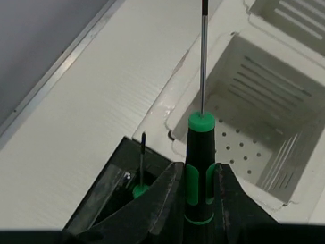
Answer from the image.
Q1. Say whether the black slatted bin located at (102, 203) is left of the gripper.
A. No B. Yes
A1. B.

